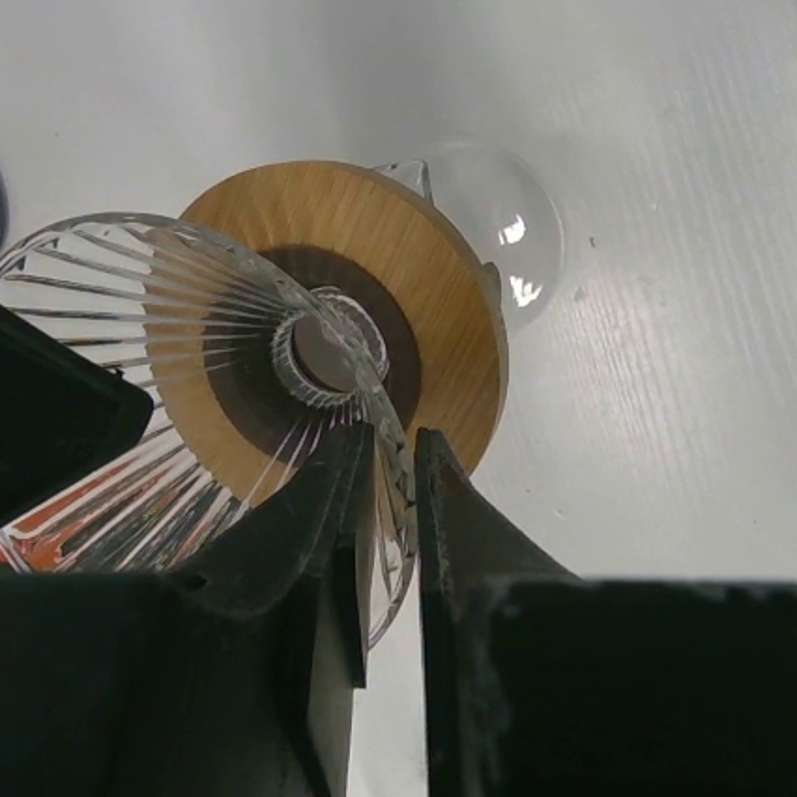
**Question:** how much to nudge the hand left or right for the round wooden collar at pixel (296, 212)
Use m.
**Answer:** left by 0.027 m

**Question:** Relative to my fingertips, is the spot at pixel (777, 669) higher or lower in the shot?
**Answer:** lower

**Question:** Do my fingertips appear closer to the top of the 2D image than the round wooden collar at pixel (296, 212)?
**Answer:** no

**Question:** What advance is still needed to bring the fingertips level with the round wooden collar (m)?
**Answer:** roughly 0.052 m

